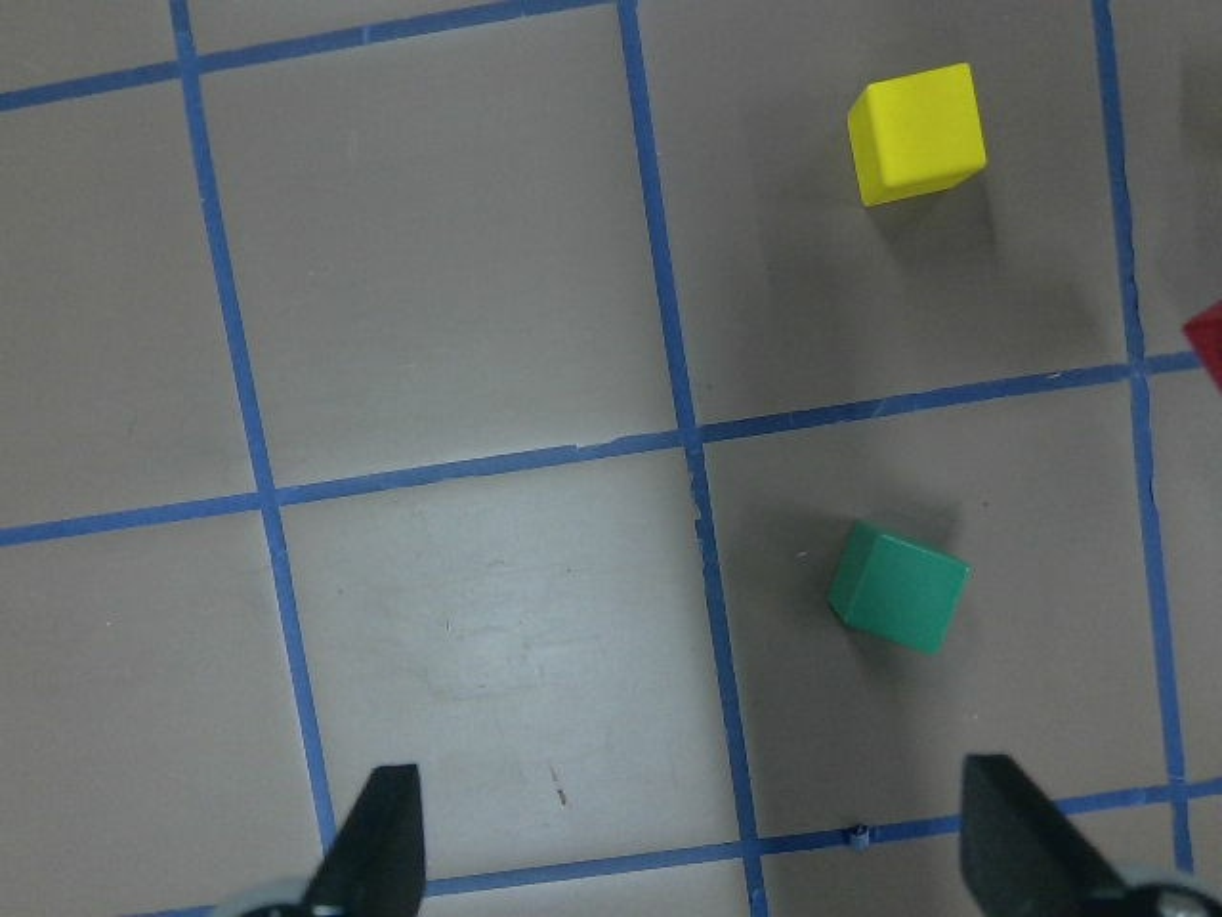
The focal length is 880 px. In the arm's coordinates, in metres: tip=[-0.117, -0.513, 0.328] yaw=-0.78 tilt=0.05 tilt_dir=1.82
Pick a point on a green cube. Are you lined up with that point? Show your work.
Green cube: at (898, 591)
Spot straight below the gripper: (665, 517)
Offset right in the image: about 0.117 m
Offset up in the image: about -0.031 m
Image right, in the arm's axes = (cos(yaw), sin(yaw)) = (cos(-0.78), sin(-0.78)) = (0.711, -0.703)
Image up, in the arm's axes = (-sin(yaw), cos(yaw)) = (0.703, 0.711)
Move = offset right * image right + offset up * image up = 0.117 * (0.711, -0.703) + (-0.031) * (0.703, 0.711) = (0.061, -0.104) m
Goal = tip + move = (-0.117, -0.513) + (0.061, -0.104) = (-0.056, -0.617) m
Length of the move = sqrt(0.061^2 + (-0.104)^2) = 0.121 m
Lined up (within 0.02 m)? 0.121 >= 0.02, so no
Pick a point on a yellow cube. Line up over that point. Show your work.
Yellow cube: at (913, 125)
Spot straight below the gripper: (665, 517)
Offset right in the image: about 0.119 m
Offset up in the image: about 0.195 m
Image right, in the arm's axes = (cos(yaw), sin(yaw)) = (cos(-0.78), sin(-0.78)) = (0.711, -0.703)
Image up, in the arm's axes = (-sin(yaw), cos(yaw)) = (0.703, 0.711)
Move = offset right * image right + offset up * image up = 0.119 * (0.711, -0.703) + 0.195 * (0.703, 0.711) = (0.222, 0.055) m
Goal = tip + move = (-0.117, -0.513) + (0.222, 0.055) = (0.105, -0.458) m
Length of the move = sqrt(0.222^2 + 0.055^2) = 0.229 m
Lined up already (within 0.02 m)? 0.229 >= 0.02, so no
